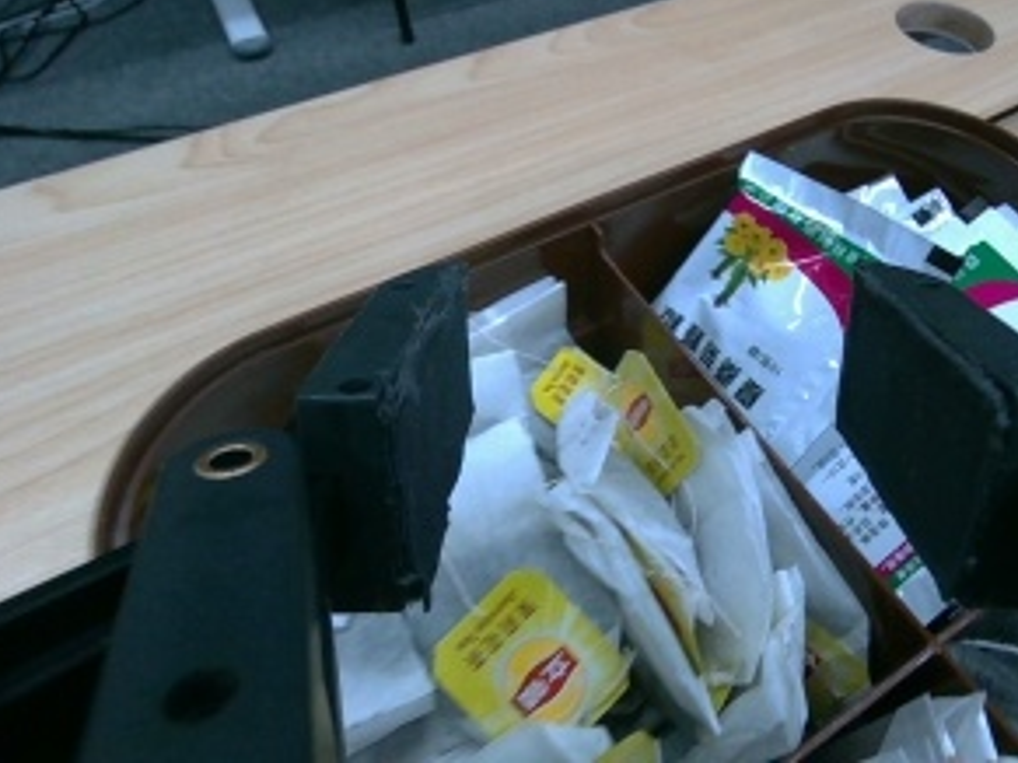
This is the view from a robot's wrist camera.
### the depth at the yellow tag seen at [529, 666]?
Roughly 146 millimetres

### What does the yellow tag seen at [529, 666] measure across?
Roughly 30 millimetres

